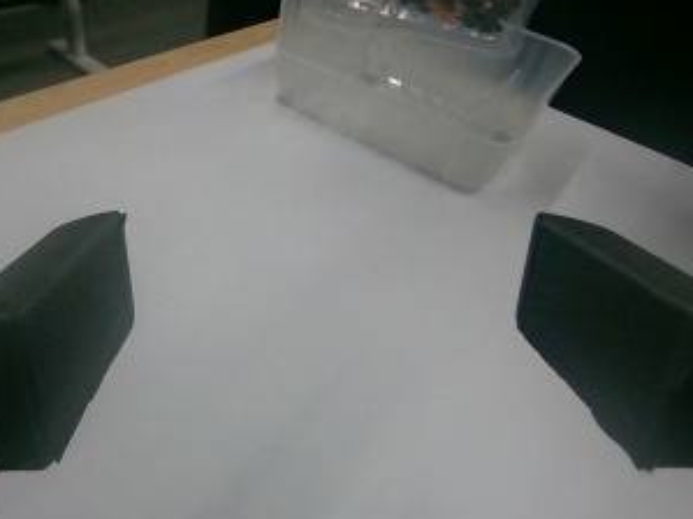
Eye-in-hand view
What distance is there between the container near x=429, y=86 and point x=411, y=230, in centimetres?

About 19.2 cm

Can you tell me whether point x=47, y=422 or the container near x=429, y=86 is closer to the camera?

Point x=47, y=422

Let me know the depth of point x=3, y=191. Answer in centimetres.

About 30.8 cm

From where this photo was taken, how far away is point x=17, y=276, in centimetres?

About 6.9 cm

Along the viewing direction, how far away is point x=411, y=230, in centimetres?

About 37.4 cm

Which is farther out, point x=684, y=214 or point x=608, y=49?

Point x=608, y=49

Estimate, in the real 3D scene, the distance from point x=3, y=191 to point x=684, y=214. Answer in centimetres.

About 55.1 cm

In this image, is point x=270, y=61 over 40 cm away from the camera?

Yes

